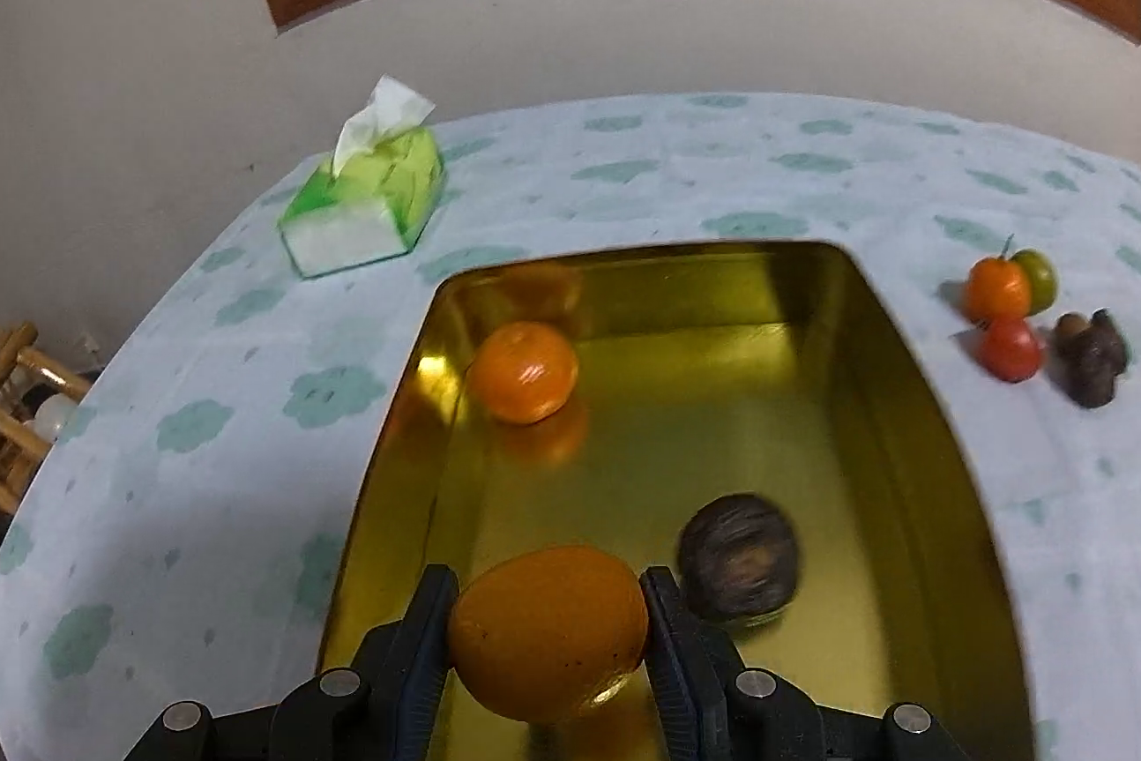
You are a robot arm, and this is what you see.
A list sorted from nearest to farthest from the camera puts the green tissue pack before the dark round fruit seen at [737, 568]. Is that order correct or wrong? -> Wrong
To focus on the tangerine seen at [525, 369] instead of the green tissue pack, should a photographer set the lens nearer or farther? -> Nearer
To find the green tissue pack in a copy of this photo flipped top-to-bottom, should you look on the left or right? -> Left
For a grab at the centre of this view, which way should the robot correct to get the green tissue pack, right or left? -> Left
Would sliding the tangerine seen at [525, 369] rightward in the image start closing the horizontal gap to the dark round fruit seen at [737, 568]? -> Yes
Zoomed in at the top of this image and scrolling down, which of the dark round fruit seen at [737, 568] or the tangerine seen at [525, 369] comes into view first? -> The tangerine
